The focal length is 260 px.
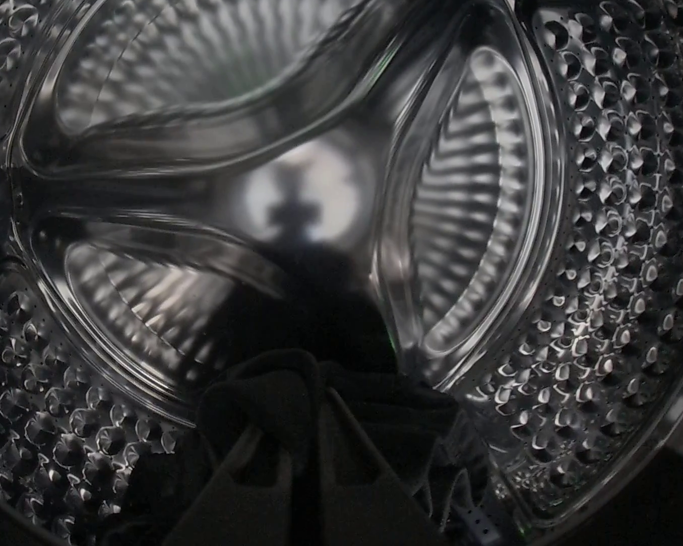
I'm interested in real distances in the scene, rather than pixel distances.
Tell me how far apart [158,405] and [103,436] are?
0.06 m

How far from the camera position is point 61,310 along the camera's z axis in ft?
0.47

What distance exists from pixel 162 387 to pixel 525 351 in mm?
350

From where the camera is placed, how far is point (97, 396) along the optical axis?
15.4 cm

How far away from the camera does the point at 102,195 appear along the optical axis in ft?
0.44

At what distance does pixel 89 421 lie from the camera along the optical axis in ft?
0.44

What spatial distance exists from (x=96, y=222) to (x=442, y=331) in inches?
12.76

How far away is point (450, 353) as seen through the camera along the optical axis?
0.27 m

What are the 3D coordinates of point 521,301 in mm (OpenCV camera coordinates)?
(182, 32, 242)

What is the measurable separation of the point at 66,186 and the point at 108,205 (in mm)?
45

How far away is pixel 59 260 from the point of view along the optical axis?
14.4 centimetres

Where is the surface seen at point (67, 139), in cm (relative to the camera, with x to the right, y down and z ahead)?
(-20.5, -9.9, 11.5)

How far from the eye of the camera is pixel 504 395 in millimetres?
235

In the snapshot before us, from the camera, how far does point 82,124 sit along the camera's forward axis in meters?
0.12

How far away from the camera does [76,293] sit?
0.506 feet

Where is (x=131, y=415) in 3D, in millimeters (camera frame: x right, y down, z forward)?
(-183, 137, 175)

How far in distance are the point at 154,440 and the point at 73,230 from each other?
7.80 inches
